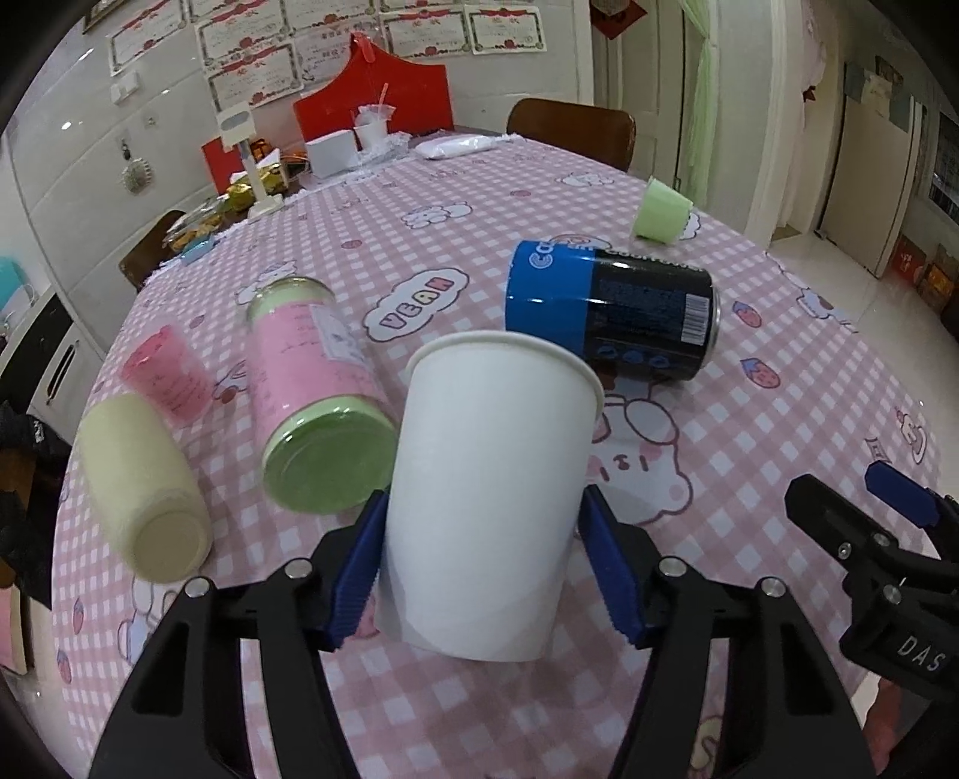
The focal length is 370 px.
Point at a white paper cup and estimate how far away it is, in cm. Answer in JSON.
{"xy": [489, 491], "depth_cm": 9.1}
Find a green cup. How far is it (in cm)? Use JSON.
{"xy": [661, 210], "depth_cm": 26.3}
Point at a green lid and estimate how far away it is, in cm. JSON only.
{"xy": [329, 459], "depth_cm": 13.9}
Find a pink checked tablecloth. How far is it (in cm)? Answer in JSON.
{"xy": [748, 420], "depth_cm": 17.5}
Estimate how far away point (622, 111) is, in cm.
54.3
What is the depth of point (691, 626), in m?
0.053
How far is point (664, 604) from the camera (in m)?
0.064
